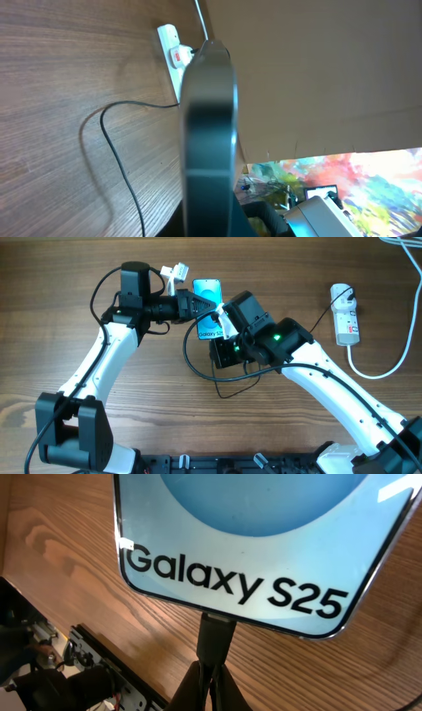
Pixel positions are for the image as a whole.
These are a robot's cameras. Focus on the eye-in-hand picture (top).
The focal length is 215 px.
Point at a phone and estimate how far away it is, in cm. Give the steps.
Pixel: (207, 125)
Edge pixels: (182, 138), (236, 138)
Span in the image = 236 - 182 = 54 px
True span ≈ 1.4 cm
Depth = focal length · true span / span in the image = 215 · 1.4 / 54 = 5.6 cm
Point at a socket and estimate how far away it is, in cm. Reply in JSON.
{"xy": [170, 35], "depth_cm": 49.3}
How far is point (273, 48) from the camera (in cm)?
80.5
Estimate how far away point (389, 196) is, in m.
2.23
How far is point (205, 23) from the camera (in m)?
0.79
